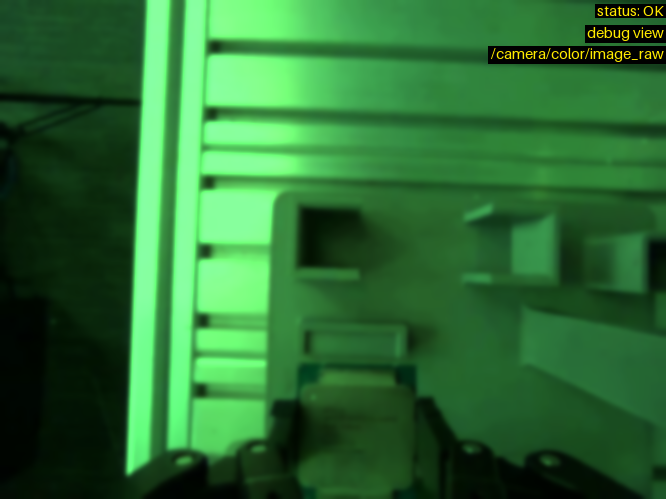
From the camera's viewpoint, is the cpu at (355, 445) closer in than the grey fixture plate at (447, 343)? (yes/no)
yes
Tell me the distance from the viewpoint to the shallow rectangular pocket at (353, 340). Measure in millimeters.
About 219 mm.
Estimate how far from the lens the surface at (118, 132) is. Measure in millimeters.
Its depth is about 1103 mm.
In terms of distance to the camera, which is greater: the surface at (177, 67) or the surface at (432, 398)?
The surface at (177, 67), it's more distant.
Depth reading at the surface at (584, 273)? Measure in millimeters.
Close to 230 mm.
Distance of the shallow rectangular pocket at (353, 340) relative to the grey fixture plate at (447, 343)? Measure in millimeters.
roughly 54 mm
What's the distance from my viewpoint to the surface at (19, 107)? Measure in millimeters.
Depth: 1027 mm.
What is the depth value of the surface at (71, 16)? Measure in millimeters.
I'd estimate 1114 mm.
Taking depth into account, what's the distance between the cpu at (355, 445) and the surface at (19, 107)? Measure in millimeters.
About 1262 mm, straight-line.
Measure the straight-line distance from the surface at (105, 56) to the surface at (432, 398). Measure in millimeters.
They're about 1300 mm apart.
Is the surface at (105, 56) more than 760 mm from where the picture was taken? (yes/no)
yes
